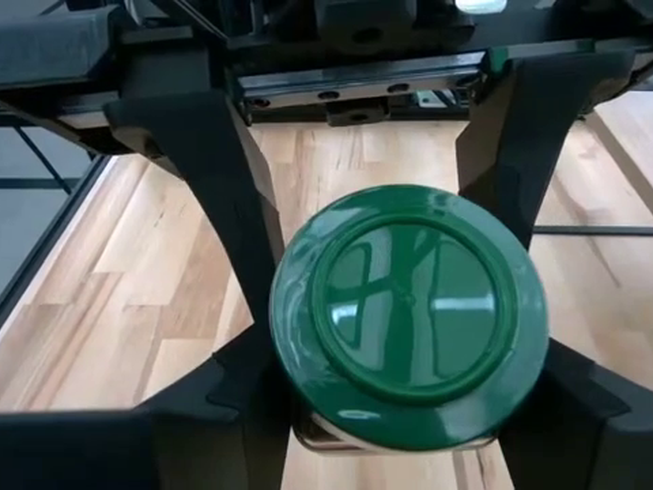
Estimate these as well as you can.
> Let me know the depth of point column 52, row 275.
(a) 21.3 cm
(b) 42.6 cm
b
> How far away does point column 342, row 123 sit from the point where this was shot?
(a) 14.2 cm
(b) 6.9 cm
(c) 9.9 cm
a
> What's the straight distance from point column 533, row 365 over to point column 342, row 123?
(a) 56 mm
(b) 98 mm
b
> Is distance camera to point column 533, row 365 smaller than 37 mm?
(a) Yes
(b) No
b
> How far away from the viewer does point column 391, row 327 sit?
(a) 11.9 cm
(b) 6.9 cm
b
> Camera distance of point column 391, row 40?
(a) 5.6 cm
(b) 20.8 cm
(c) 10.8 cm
c
